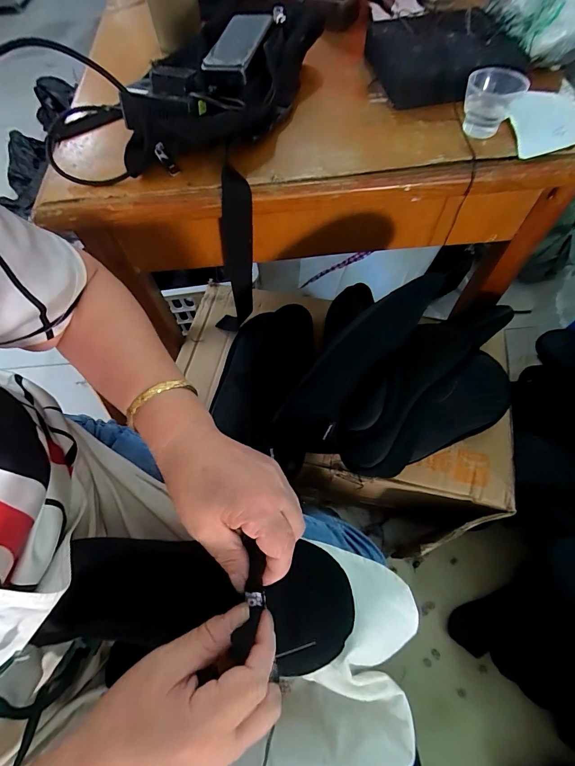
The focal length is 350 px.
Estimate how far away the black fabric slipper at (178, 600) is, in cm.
27.1
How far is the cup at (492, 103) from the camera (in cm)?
37.4
